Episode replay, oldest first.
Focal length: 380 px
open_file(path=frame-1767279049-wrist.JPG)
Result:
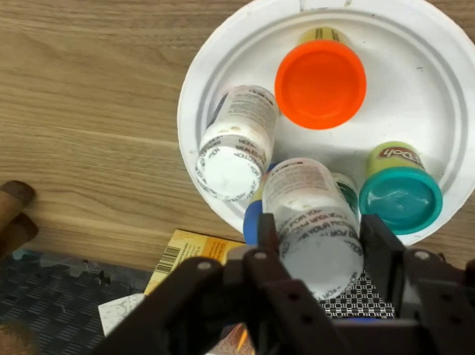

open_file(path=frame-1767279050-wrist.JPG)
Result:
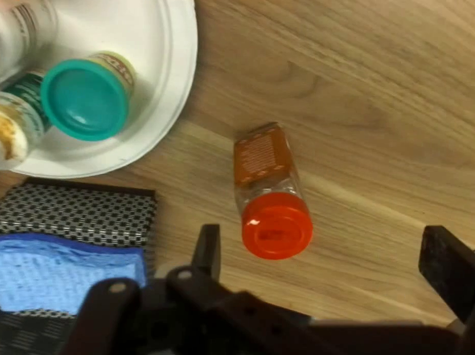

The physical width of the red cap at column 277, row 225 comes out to 4 cm.
